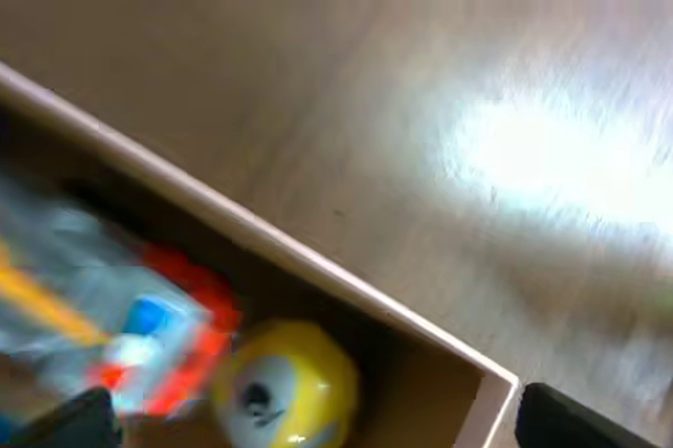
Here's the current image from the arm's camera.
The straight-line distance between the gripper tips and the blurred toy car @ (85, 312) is 7 cm.
